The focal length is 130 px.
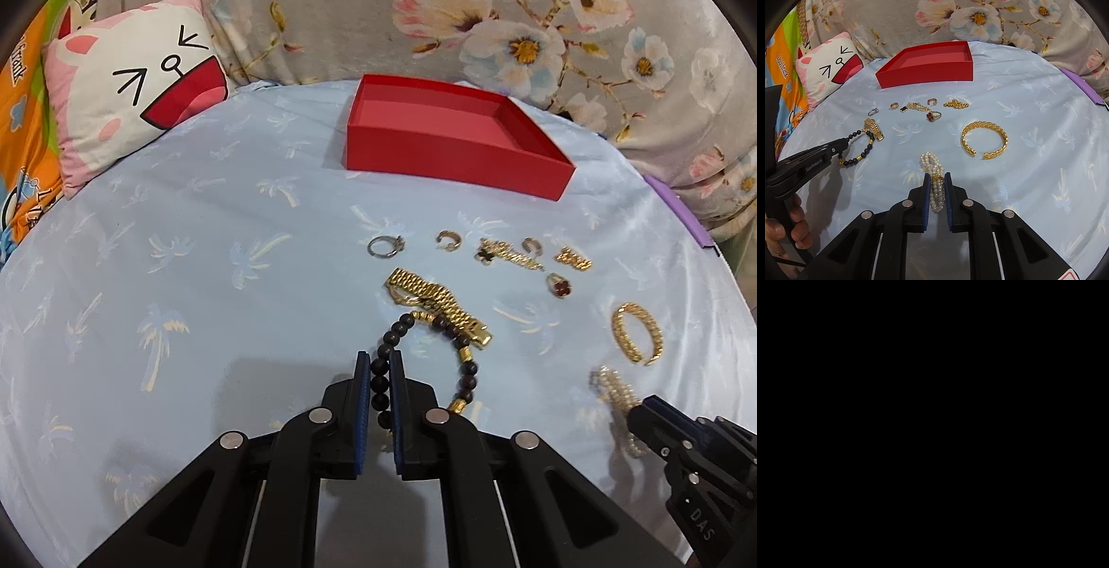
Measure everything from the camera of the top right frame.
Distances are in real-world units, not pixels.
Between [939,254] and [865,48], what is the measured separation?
84.0cm

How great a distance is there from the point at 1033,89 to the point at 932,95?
0.235 metres

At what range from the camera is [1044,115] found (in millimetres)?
177

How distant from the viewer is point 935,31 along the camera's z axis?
0.429 metres

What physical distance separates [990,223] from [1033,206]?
88 mm

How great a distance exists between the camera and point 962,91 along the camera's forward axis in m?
0.247

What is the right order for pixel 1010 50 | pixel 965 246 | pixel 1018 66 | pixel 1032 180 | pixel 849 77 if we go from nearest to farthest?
pixel 965 246, pixel 1032 180, pixel 1018 66, pixel 1010 50, pixel 849 77

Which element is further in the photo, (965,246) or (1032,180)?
(1032,180)

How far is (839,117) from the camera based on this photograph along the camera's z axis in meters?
0.265

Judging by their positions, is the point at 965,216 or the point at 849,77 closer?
the point at 965,216

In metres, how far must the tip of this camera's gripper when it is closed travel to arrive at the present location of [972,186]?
0.035

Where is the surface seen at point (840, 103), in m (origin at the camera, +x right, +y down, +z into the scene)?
(-0.313, -0.134, 0.327)

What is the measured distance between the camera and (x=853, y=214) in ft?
0.395

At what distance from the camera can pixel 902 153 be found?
0.168 meters

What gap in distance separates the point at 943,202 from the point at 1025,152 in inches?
4.59

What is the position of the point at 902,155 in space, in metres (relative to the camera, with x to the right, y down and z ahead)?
(-0.046, 0.014, 0.167)

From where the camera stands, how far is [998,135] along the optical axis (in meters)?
0.165

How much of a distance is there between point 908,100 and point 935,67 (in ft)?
0.316

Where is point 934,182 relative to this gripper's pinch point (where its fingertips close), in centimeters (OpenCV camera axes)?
(-0.4, -0.1, -0.8)

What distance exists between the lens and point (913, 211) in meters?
0.070

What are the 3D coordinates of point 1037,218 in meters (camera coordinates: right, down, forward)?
(0.101, 0.074, 0.090)

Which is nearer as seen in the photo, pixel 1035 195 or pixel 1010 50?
pixel 1035 195

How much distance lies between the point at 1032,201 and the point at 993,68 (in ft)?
1.136

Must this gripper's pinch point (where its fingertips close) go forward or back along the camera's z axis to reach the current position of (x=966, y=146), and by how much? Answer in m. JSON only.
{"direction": "forward", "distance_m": 0.028}

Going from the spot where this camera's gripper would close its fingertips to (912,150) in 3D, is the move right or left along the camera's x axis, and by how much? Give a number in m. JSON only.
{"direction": "left", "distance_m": 0.033}

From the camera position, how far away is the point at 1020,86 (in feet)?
0.782

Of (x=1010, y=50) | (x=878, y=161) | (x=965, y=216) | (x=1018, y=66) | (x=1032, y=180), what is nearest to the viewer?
(x=965, y=216)
